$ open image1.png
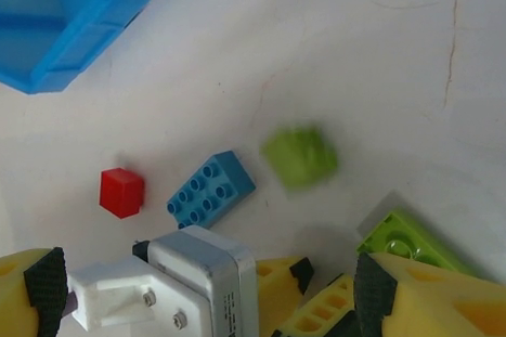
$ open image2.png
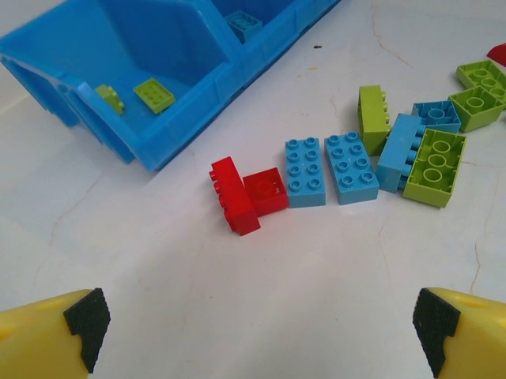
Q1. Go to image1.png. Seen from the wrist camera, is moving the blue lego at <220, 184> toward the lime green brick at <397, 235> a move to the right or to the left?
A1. Right

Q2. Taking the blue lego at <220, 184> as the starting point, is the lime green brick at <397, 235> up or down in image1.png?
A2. Down

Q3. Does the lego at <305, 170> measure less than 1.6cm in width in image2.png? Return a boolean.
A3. False

